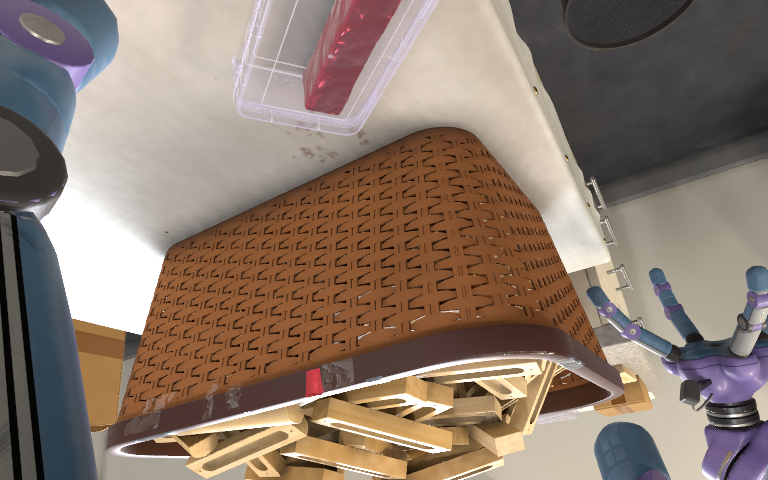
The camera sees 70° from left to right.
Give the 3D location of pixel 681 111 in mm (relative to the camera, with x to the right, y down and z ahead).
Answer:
(1006, -435, 1862)

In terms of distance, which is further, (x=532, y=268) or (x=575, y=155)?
(x=575, y=155)

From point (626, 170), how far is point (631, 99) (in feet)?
1.53

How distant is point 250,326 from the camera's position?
1.823ft

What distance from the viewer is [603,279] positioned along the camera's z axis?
118.1 centimetres

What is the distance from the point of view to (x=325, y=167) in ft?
2.00

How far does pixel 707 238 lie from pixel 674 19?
117.7cm

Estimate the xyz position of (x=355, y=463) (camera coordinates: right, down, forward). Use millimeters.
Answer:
(-31, 242, 595)

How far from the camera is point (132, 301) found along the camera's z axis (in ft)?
2.90

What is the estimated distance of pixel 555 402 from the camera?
2.424 feet

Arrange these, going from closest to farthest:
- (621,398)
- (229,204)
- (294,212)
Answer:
(294,212), (229,204), (621,398)

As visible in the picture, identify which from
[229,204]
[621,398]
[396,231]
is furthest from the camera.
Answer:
[621,398]

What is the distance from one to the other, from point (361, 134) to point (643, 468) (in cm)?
43.6

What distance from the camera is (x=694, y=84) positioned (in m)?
1.74

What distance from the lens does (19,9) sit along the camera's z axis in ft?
0.35

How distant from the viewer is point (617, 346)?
1023 millimetres

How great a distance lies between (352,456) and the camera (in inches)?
23.44

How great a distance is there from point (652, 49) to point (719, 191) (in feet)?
2.49

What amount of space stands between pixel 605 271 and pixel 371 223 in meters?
0.98

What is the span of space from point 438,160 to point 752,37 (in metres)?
1.54

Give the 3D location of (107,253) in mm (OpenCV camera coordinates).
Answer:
(-367, 18, 730)

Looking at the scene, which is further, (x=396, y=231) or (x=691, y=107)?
(x=691, y=107)

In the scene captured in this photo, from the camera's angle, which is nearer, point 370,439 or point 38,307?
point 38,307
